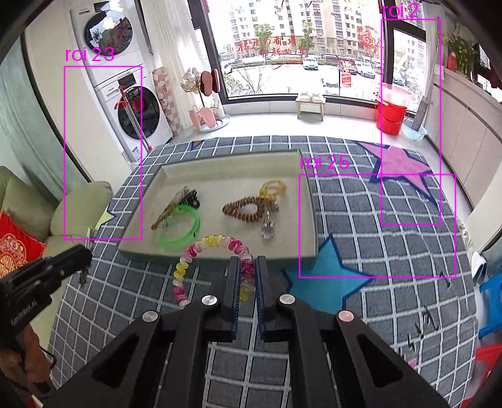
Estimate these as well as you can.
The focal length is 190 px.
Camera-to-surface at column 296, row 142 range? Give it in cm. 39.6 cm
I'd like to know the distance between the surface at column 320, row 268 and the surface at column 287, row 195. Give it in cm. 12.8 cm
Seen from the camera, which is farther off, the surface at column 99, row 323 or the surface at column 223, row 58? The surface at column 223, row 58
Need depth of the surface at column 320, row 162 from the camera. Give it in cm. 34.3 cm
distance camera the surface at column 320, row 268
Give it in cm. 22.0 cm
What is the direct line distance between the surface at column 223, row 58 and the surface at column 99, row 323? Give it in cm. 217.4 cm
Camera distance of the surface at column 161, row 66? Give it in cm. 134.4 cm
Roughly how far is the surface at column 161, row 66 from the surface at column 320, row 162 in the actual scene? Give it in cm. 194.6 cm
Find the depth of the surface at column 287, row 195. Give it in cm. 30.1 cm
